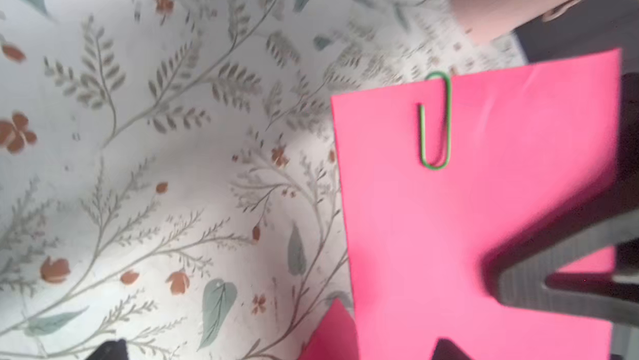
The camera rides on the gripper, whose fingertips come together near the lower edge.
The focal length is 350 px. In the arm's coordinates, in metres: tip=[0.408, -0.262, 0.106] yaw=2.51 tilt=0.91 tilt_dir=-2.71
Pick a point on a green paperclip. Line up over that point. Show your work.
Green paperclip: pixel (436, 125)
Where the gripper would land: (172, 317)
Offset right in the picture ≈ 0.042 m
Offset up in the picture ≈ 0.063 m
Picture right, in the arm's axes = (cos(yaw), sin(yaw)) = (cos(2.51), sin(2.51)) = (-0.807, 0.590)
Picture up, in the arm's axes = (-sin(yaw), cos(yaw)) = (-0.590, -0.807)
Move = offset right * picture right + offset up * picture up = 0.042 * (-0.807, 0.590) + 0.063 * (-0.590, -0.807) = (-0.071, -0.026) m
Target = tip + move = (0.408, -0.262) + (-0.071, -0.026) = (0.337, -0.288) m
Distance to move = sqrt((-0.071)^2 + (-0.026)^2) = 0.076 m
Lined up to begin with (within 0.02 m)? 0.076 >= 0.02, so no
